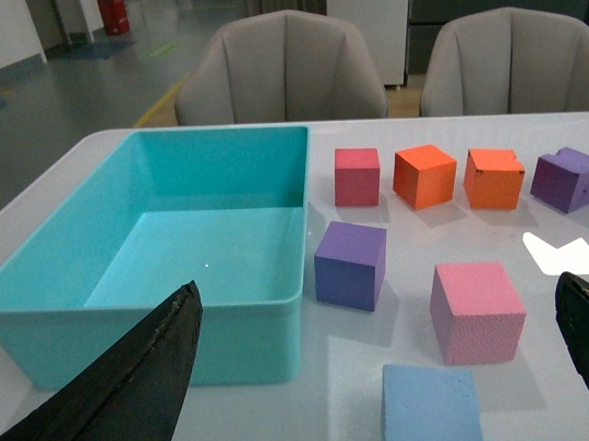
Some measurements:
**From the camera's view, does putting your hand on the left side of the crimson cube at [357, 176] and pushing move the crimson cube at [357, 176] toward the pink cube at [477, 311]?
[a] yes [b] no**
a

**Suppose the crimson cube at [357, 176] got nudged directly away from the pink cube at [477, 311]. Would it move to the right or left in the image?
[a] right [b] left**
b

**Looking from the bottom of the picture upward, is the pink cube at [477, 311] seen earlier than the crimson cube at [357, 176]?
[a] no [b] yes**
b

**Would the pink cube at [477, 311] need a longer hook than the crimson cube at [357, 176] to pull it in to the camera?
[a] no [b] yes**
a

